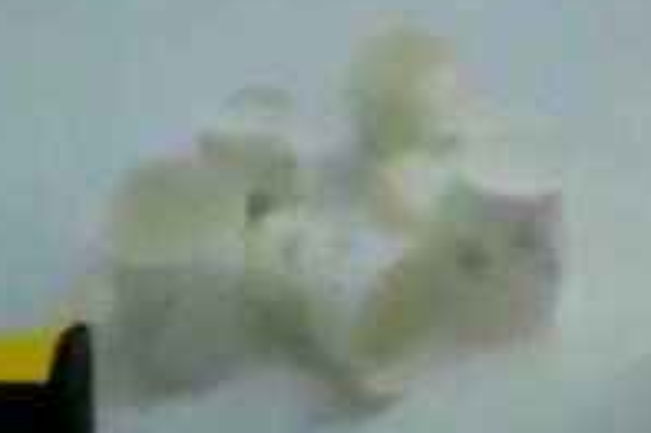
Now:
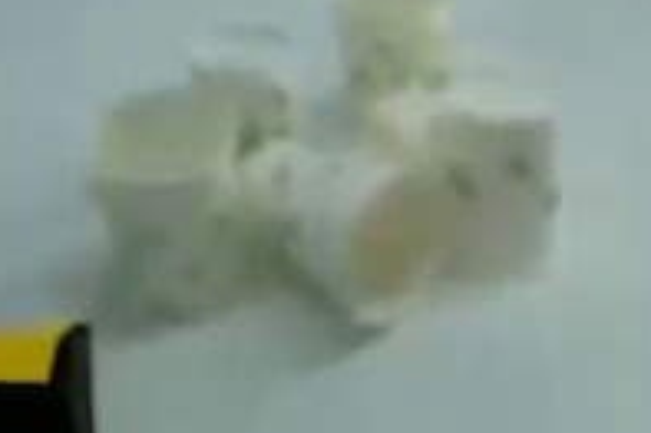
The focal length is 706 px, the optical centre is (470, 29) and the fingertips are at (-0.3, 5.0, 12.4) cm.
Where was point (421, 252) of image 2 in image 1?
[428, 321]
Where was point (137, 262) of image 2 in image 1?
[145, 332]
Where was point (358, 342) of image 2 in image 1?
[366, 411]
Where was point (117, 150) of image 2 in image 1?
[126, 228]
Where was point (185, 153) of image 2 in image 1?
[193, 231]
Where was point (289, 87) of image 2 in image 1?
[297, 153]
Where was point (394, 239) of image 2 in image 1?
[402, 312]
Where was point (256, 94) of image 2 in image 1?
[264, 168]
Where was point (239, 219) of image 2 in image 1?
[247, 291]
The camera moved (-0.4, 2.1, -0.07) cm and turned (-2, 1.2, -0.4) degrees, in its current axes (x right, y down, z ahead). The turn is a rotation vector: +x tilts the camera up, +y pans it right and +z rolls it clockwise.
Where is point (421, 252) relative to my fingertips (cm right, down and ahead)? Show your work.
Match in image 1: (428, 321)
Lens distortion: too large to triangulate
Depth ≈ 29.4 cm
Right of the camera ≈ -2.1 cm
Down from the camera ≈ 9.7 cm
From the fingertips = (right, down, depth) − fingertips = (-2.1, 9.7, 29.4) − (-0.3, 5.0, 12.4) = (-1.8, 4.7, 17.0) cm
Between the fingers? no
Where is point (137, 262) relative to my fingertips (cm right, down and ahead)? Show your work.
Match in image 1: (145, 332)
Lens distortion: too large to triangulate
Depth ≈ 25.9 cm
Right of the camera ≈ -13.9 cm
Down from the camera ≈ 9.7 cm
From the fingertips = (right, down, depth) − fingertips = (-13.9, 9.7, 25.9) − (-0.3, 5.0, 12.4) = (-13.6, 4.7, 13.5) cm
Between the fingers? no
